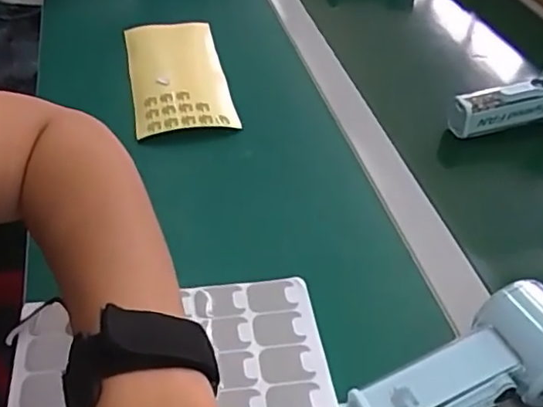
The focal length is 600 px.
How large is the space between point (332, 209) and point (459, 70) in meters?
0.512

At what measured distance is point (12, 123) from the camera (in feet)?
1.046

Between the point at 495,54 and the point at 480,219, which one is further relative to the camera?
the point at 495,54

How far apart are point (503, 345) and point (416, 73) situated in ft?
2.278

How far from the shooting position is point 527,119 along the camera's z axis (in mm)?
613

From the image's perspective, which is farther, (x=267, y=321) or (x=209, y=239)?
(x=209, y=239)

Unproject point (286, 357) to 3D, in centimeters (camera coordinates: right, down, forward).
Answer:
(1.0, 9.9, 40.0)

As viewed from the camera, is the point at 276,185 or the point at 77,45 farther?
the point at 77,45

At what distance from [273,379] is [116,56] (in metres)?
0.600

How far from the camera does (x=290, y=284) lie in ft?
1.440

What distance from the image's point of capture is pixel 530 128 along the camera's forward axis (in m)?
0.639

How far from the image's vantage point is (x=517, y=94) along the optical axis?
0.600 meters

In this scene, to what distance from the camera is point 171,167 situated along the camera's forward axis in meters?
0.594

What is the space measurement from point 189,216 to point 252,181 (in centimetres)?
7.4

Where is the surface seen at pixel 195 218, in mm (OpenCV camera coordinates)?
(-77, 15, 613)

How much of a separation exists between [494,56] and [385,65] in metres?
0.166

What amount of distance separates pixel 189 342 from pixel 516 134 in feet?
1.648

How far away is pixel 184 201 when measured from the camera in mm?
607

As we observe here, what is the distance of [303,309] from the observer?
424 mm

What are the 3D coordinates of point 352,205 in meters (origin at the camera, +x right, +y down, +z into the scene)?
(0.077, 0.001, 0.584)

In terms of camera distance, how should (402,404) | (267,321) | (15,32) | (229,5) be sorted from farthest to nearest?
(15,32), (229,5), (267,321), (402,404)

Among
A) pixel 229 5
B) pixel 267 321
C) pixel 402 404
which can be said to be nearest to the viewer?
pixel 402 404

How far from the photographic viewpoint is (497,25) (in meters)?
0.924
